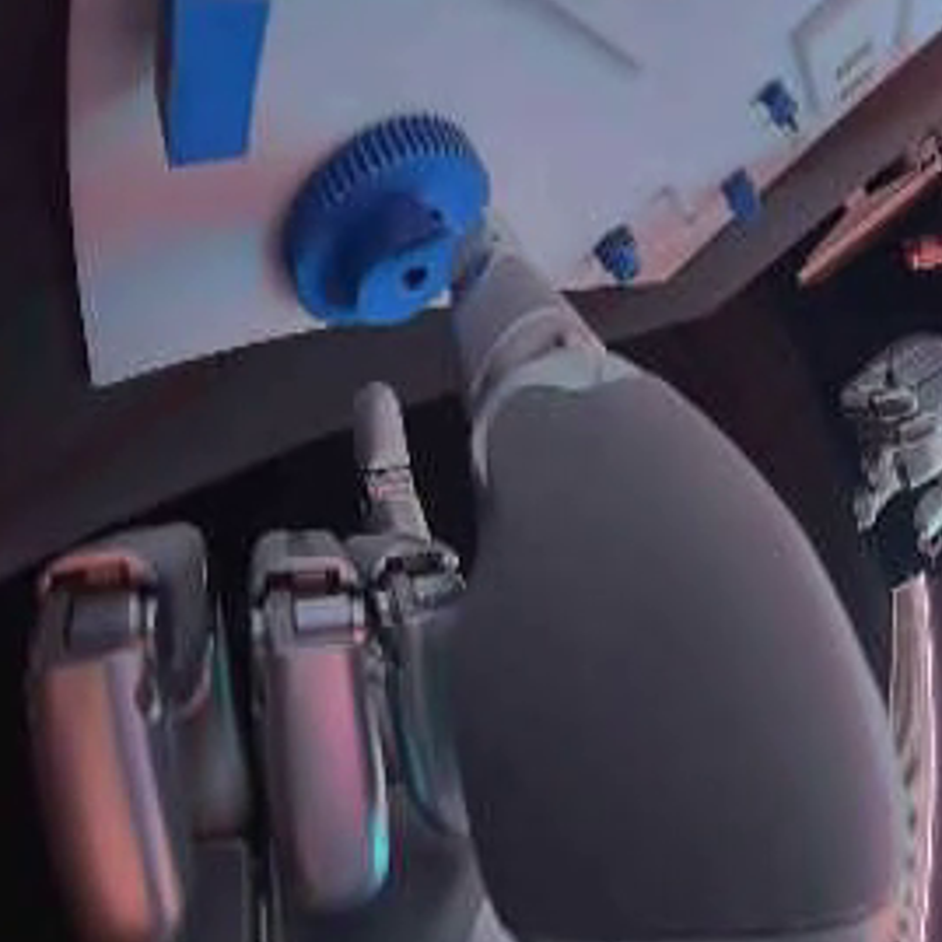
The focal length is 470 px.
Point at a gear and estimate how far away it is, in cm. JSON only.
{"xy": [390, 218], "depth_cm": 11.1}
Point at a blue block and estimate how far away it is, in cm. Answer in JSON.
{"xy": [211, 36], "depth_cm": 4.2}
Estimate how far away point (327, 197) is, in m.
0.103
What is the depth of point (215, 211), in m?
0.091
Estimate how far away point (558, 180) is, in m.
0.166
